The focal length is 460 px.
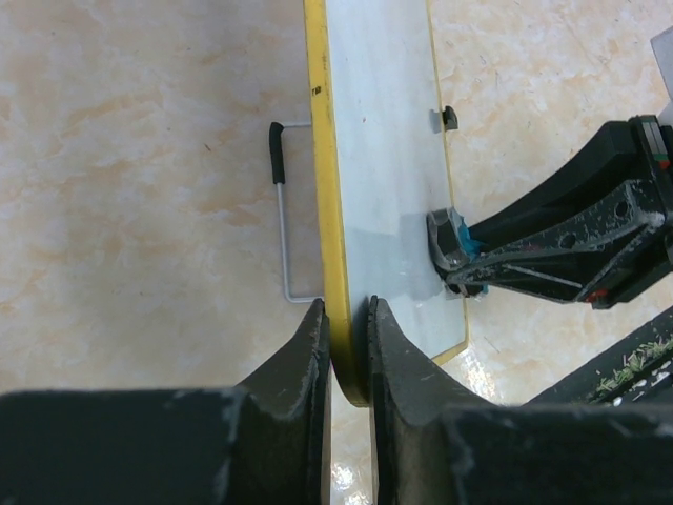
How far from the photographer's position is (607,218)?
0.681ft

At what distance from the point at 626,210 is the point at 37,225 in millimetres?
387

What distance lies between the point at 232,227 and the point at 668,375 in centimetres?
43.3

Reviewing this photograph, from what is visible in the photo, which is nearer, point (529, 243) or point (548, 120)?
point (529, 243)

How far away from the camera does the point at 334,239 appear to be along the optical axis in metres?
0.126

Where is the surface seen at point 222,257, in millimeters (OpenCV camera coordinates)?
(-92, 4, 371)

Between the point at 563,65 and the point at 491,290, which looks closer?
the point at 491,290

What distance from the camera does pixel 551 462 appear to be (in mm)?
31

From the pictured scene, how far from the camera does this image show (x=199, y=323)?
358 mm

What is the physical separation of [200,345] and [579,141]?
414 mm

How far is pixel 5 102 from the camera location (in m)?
0.361

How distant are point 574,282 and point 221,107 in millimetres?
309

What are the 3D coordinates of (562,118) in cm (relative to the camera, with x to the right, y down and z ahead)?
(23.2, -13.8, 45.7)

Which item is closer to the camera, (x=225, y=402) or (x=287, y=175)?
(x=225, y=402)

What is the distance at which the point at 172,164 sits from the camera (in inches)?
14.85

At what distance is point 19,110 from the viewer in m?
0.362

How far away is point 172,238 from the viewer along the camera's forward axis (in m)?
0.366

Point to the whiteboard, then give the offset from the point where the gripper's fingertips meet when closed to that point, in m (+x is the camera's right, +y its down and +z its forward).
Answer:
[384,157], offset (0.015, -0.059, 0.040)
